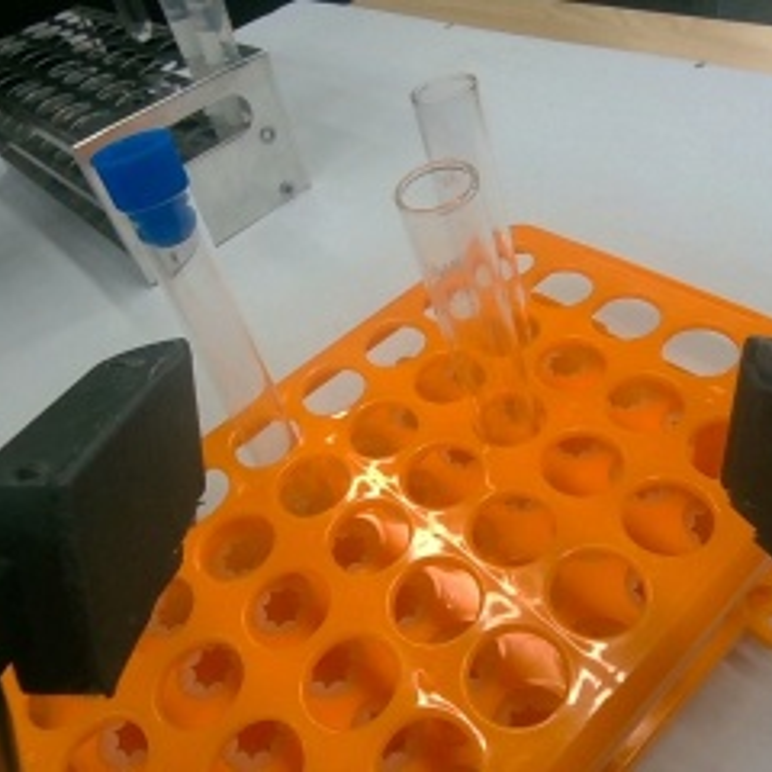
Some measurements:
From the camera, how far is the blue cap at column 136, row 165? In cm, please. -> around 13.3 centimetres
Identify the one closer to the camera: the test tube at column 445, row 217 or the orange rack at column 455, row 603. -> the test tube
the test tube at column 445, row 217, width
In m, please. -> around 0.015 metres
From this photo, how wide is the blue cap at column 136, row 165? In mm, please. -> around 14 millimetres
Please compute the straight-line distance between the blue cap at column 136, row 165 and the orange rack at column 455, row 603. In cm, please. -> around 10.7 centimetres
